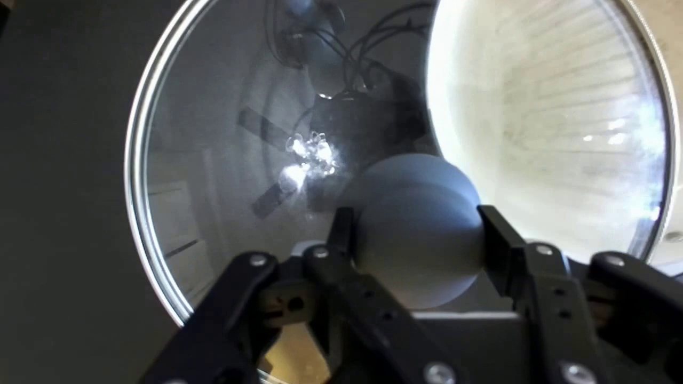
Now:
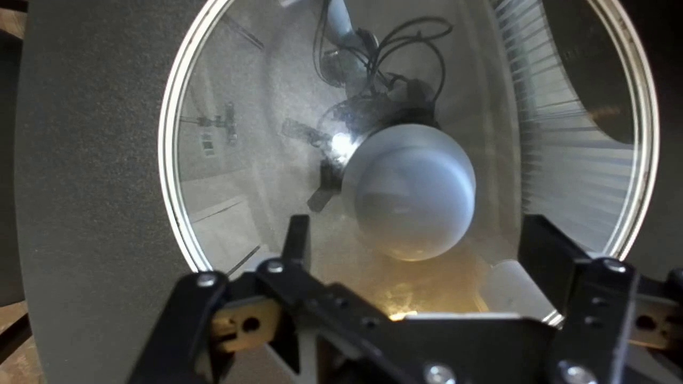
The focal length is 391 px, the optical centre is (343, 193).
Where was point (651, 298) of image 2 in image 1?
on the gripper
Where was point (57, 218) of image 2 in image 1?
[9, 171]
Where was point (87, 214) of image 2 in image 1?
[31, 172]
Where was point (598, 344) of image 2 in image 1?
on the gripper
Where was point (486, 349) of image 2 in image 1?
on the gripper
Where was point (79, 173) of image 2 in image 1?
[30, 142]
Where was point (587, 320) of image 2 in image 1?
on the gripper
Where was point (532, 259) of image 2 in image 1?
on the gripper
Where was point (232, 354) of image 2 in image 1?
on the gripper
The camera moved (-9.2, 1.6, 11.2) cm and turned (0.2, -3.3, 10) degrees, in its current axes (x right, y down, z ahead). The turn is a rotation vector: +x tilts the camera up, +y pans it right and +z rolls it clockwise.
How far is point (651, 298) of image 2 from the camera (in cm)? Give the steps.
Match in image 1: it moves with the camera, so can't triangulate
Estimated depth: about 11.0 cm
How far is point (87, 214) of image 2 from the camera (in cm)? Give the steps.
Match in image 1: (31, 172)
Lens distortion: small
With the camera's turn undone = (31, 172) rotated by (-0.2, 3.3, -10) degrees = (67, 225)
Shift in x = 67 - 87 = -20 px
Pixels from centre = 67 - 343 = -276 px
Depth = (focal length * move right - pixels from centre * move ahead) / shift = (391 * (-9.2) - (-276) * 11.2) / (-20) = (-3597.2 - (-3091.2)) / (-20) = -506 / (-20) = 25.3 cm
